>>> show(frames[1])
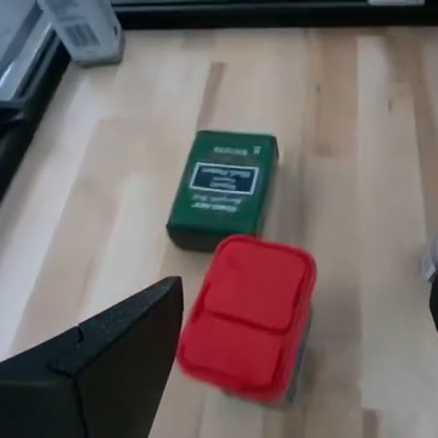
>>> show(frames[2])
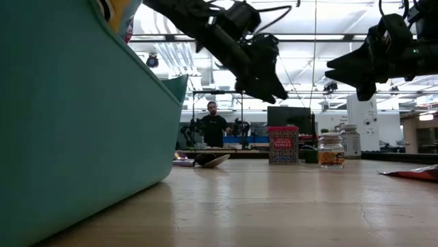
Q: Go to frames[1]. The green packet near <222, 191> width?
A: 5.8 centimetres
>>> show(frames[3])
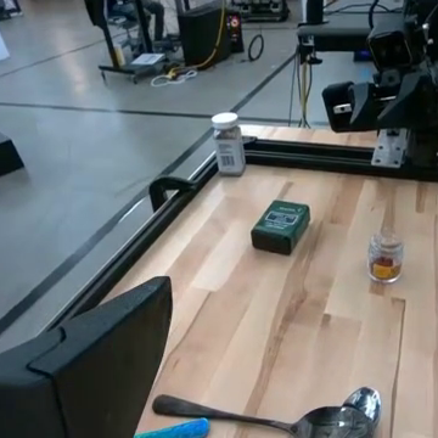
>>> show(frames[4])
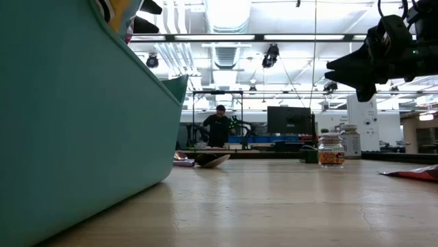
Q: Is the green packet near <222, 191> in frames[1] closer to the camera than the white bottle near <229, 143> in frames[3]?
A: yep
